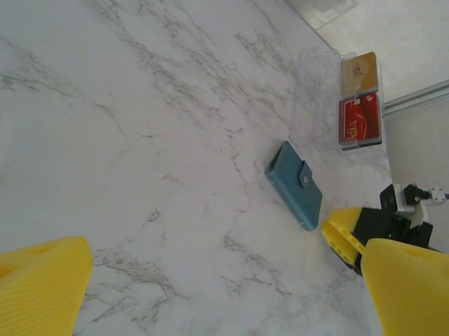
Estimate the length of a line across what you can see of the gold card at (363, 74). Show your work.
Real span ≈ 5.8 cm
Edge pixels: (340, 76), (377, 73)
Span in pixels = √((377 − 340)² + (76 − 73)²) = 37 px
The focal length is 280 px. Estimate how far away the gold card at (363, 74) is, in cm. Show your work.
Depth = focal length × real span / span in pixels = 280 × 5.8 / 37 = 43.9 cm
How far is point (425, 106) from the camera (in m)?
0.758
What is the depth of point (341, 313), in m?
0.394
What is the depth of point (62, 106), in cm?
20.3
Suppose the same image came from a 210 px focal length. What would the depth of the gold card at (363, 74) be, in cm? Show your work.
Depth = focal length × real span / span in pixels = 210 × 5.8 / 37 = 32.9 cm
